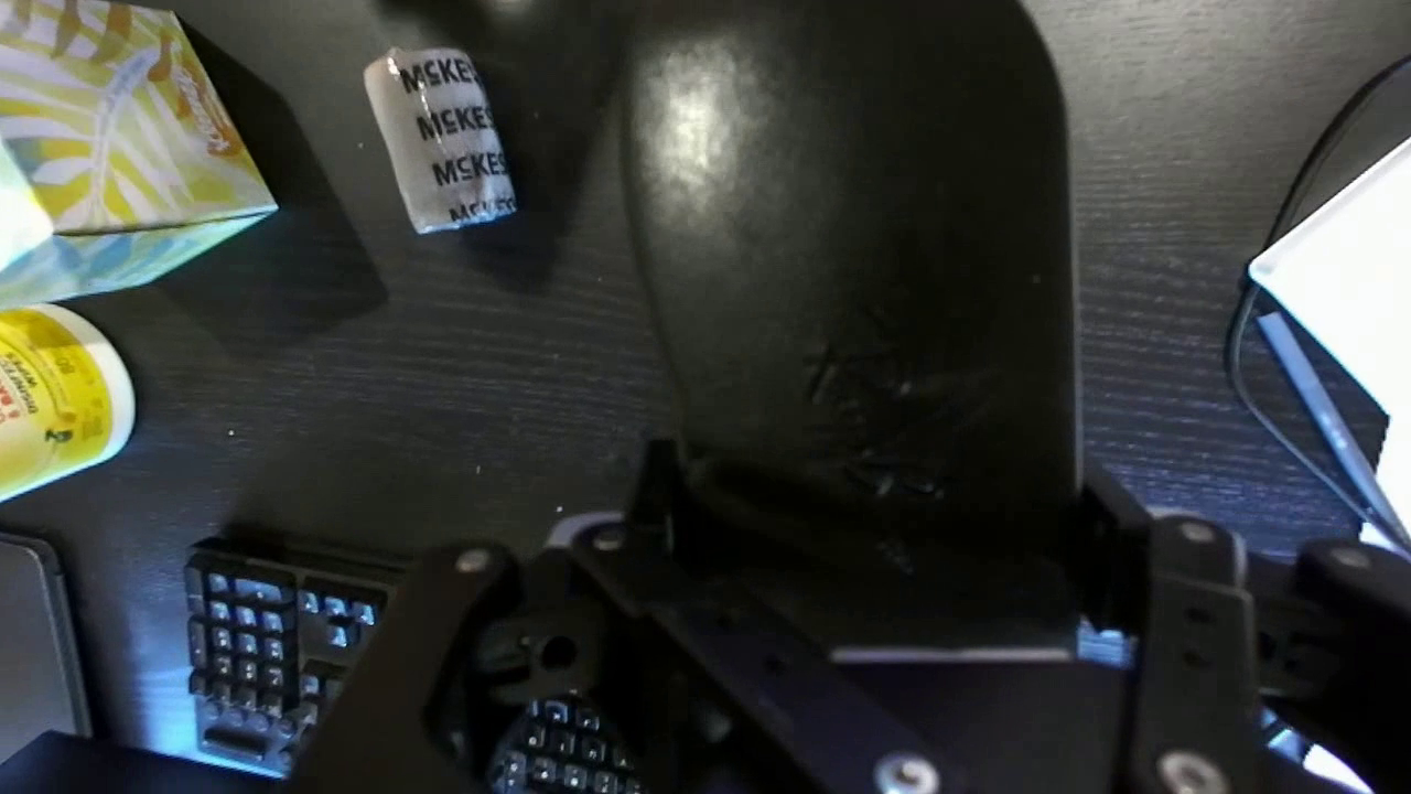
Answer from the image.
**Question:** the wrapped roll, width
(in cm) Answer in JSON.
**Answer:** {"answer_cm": 5.0}

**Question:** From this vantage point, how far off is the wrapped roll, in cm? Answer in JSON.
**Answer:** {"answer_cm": 36.5}

